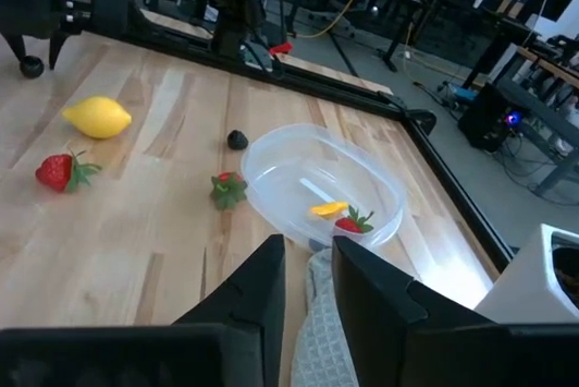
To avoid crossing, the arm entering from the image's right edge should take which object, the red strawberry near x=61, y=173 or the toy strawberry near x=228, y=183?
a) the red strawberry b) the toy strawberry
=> b) the toy strawberry
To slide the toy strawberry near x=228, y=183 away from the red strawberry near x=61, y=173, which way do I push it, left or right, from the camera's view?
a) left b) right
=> b) right
